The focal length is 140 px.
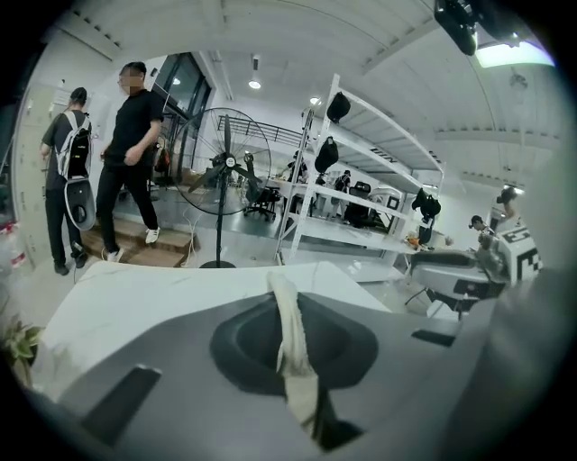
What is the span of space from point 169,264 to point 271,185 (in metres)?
1.882

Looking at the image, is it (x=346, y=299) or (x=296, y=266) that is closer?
(x=346, y=299)

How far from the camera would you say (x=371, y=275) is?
1609 mm

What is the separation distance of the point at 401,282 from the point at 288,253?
190.8 centimetres

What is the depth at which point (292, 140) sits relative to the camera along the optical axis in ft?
20.039

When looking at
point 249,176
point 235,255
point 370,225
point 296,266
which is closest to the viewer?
point 296,266

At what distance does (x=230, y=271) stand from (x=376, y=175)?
77.92 inches

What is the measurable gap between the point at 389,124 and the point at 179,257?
2.468m

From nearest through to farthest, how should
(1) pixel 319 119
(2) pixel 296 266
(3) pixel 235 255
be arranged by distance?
(2) pixel 296 266 < (1) pixel 319 119 < (3) pixel 235 255

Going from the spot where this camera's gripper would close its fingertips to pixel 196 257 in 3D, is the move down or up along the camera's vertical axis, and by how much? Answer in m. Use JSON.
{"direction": "down", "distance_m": 0.295}

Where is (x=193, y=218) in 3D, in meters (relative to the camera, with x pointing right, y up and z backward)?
(-1.373, 0.135, -1.740)

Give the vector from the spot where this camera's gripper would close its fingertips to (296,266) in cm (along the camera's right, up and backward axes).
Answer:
(1.6, -6.5, -29.9)

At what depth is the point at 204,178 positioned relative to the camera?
805 millimetres

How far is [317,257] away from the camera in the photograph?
1.750 meters

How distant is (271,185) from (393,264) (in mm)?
2640

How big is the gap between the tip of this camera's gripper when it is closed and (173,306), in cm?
23.3

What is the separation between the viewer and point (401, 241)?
1850 millimetres

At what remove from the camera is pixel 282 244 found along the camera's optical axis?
1.828 meters

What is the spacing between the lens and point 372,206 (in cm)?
115.5

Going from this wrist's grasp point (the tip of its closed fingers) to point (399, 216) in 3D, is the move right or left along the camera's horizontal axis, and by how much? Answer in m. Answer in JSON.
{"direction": "right", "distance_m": 1.234}

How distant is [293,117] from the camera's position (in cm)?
551.5

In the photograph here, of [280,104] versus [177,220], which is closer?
[177,220]

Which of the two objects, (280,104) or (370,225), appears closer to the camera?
(370,225)

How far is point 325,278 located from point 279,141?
7.176m

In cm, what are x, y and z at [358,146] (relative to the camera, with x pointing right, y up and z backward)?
(56.7, 66.1, -93.5)

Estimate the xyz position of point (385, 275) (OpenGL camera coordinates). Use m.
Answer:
(1.403, -0.701, -1.663)

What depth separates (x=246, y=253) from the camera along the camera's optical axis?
1.737m
